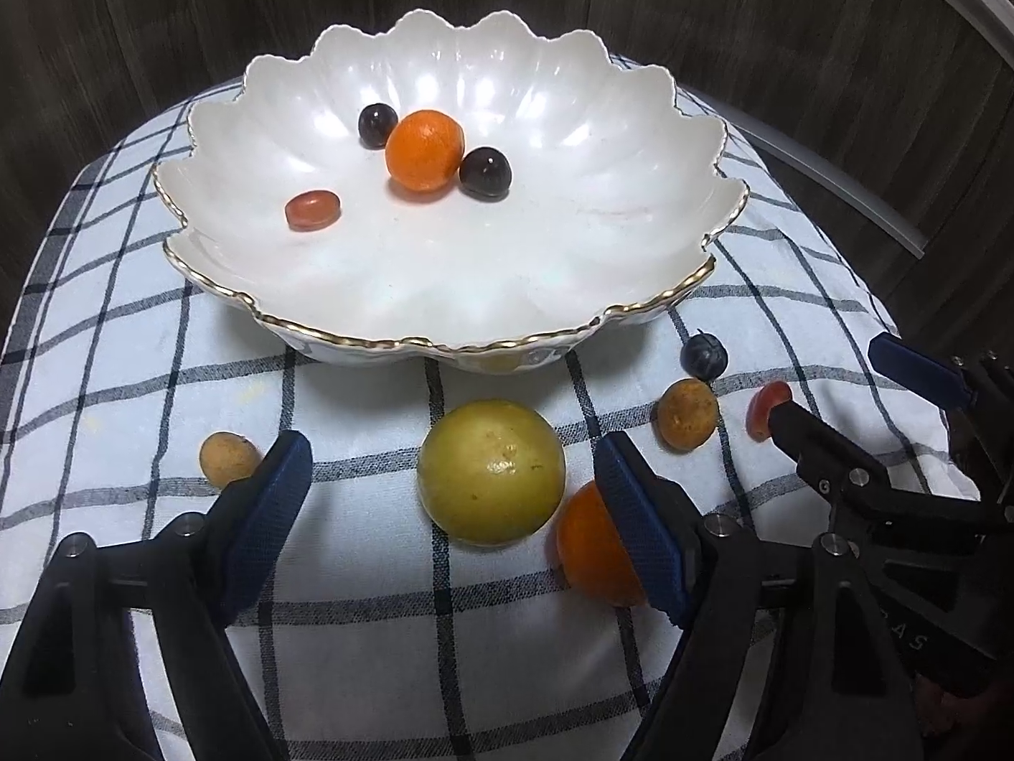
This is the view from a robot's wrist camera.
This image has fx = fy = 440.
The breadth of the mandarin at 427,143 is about 3.9 cm.
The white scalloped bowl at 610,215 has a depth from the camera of 22.4 cm.
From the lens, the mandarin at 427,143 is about 20.8 cm away.
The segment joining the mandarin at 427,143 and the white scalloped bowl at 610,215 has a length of 10.4 cm.
